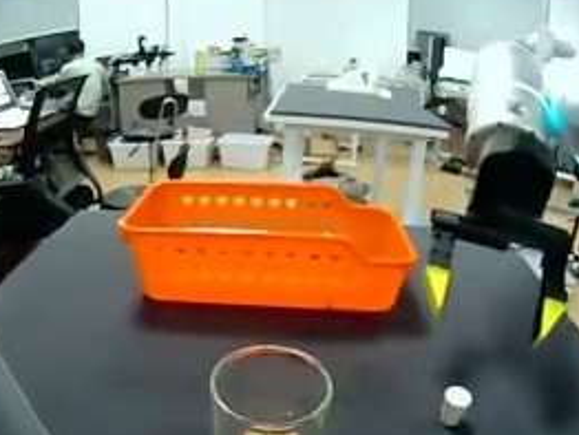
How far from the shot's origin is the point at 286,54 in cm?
495.4

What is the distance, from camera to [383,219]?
55.9 centimetres

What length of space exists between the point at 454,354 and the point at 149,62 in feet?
14.69

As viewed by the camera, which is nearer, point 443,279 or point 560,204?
point 443,279

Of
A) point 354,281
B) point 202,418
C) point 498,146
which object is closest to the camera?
point 202,418

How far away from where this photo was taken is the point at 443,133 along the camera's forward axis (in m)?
1.73

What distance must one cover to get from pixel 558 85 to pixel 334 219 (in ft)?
1.06

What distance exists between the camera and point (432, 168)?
162.06 inches

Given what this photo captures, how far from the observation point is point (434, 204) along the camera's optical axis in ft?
10.48

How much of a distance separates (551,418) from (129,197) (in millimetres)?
1877

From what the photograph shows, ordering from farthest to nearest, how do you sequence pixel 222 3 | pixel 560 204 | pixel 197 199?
pixel 222 3
pixel 560 204
pixel 197 199

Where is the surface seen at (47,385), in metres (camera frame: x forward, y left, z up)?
(0.338, 0.203, -0.136)

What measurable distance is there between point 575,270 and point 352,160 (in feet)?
6.96

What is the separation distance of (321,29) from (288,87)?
8.537 feet

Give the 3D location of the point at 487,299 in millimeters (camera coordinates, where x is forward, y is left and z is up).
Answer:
(522, -239, -88)

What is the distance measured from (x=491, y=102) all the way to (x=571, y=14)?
19.751 feet

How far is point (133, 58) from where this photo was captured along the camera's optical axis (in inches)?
164.44

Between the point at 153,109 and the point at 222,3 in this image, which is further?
the point at 222,3

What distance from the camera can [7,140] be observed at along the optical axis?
5.110ft

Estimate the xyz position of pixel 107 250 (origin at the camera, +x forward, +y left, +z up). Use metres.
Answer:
(0.580, 0.237, -0.038)

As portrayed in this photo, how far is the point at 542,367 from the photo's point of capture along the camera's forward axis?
1.326 feet

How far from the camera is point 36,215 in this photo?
4.687 feet

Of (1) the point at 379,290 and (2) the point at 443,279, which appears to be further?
(1) the point at 379,290
